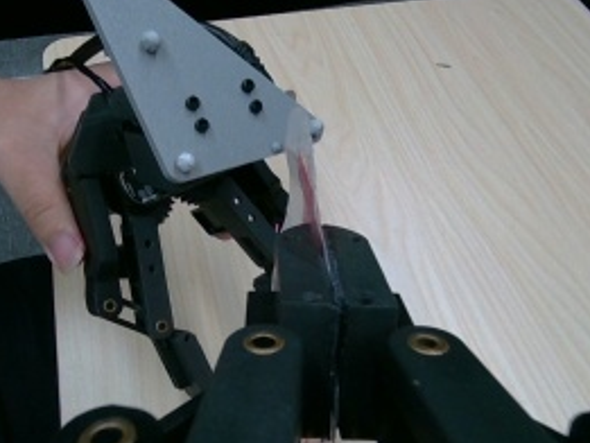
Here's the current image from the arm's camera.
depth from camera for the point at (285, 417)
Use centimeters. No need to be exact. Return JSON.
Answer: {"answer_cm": 6}
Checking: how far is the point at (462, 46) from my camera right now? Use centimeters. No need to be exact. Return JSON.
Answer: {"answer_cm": 52}
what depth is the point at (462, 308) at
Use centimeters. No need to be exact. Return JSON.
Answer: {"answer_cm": 35}
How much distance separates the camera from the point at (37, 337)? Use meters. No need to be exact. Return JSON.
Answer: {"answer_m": 0.38}
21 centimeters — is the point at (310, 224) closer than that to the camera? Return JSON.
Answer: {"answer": true}
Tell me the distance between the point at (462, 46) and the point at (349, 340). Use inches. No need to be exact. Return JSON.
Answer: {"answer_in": 20}
